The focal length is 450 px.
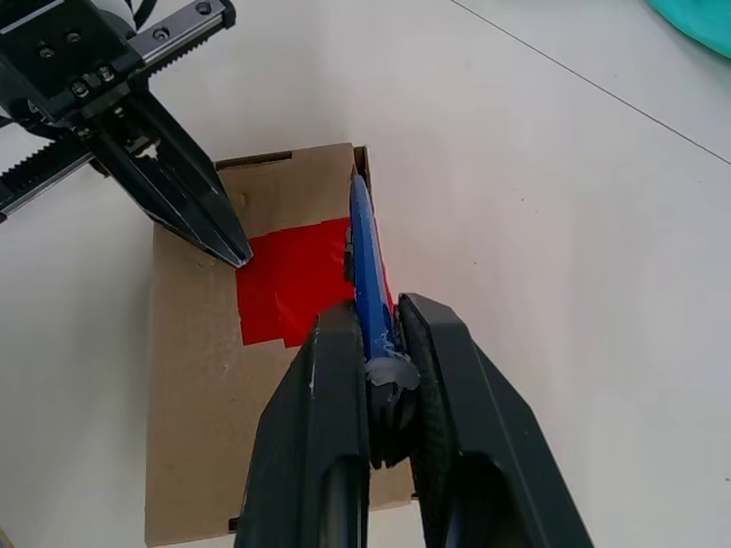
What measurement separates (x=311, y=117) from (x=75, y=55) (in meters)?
0.155

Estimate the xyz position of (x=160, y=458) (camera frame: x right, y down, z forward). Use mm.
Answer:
(-66, 61, 148)

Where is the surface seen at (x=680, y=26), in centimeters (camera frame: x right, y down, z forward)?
(20.4, -15.7, 28.1)

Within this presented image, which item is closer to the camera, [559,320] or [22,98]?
[22,98]

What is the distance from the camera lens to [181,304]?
0.562 ft

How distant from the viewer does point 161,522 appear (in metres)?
0.139

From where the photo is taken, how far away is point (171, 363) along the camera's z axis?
0.162 metres

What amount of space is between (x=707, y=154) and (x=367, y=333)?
10.69 inches

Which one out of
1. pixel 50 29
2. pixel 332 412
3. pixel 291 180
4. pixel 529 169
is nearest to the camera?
pixel 332 412

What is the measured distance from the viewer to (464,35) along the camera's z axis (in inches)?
11.60

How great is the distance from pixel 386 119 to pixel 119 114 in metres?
0.157

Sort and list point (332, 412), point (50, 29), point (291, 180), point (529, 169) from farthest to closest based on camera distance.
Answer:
1. point (529, 169)
2. point (291, 180)
3. point (50, 29)
4. point (332, 412)

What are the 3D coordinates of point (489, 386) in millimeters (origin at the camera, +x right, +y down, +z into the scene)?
(19, 16, 65)

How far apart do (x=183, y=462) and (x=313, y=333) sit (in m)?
0.102

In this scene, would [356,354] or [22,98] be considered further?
[22,98]

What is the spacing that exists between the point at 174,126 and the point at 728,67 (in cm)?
32.1

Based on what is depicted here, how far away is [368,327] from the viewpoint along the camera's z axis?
0.083 metres

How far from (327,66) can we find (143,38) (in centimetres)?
16.3

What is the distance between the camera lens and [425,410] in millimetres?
68

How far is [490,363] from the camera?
7.1 centimetres

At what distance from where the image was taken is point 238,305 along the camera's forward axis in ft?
0.558

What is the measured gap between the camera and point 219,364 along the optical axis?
16.2cm

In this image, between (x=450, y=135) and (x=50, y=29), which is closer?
(x=50, y=29)
